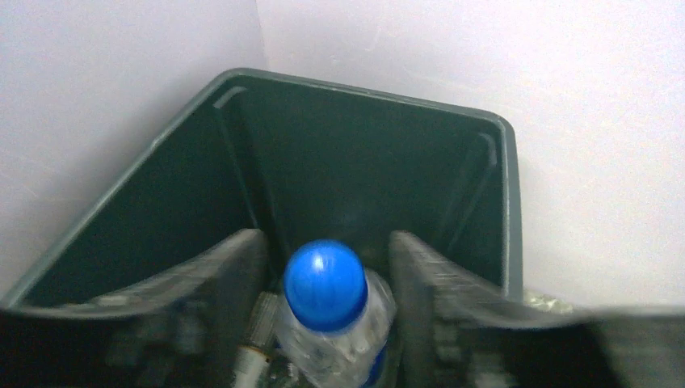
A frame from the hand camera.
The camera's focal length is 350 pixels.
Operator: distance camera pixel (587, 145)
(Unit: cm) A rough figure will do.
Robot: Around 36 cm
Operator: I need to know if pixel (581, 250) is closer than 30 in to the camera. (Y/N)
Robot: Y
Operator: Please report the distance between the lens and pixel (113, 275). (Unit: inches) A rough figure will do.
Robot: Around 10 in
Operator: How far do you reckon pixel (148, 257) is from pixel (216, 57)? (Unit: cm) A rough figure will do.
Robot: Around 21 cm
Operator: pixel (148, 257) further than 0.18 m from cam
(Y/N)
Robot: Y
